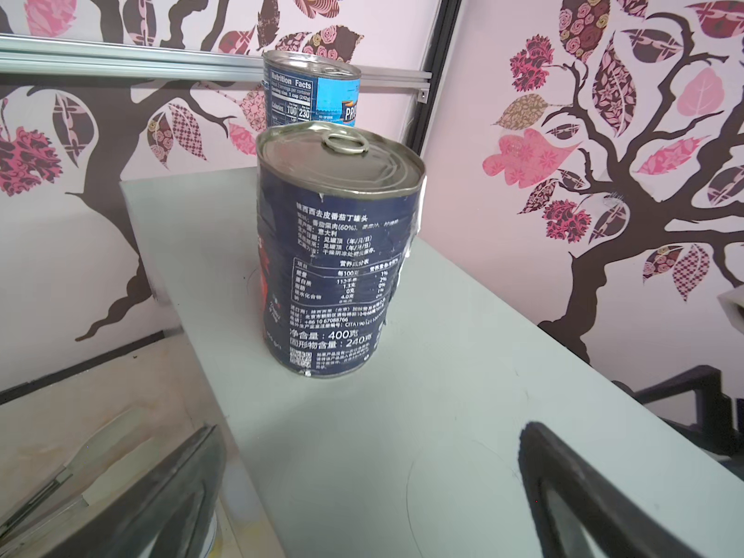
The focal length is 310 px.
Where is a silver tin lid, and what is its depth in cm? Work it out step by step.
Location: (337, 159)
Endpoints: (256, 142), (422, 179)
Size in the image = √((422 − 256)² + (179 − 142)²) = 170 px
Physical size ≈ 7.1 cm
Distance = focal length × physical size / size in the image = 310 × 7.1 / 170 = 12.9 cm
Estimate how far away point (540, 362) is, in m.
0.21
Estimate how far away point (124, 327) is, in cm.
55.5
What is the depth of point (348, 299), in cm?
14.4
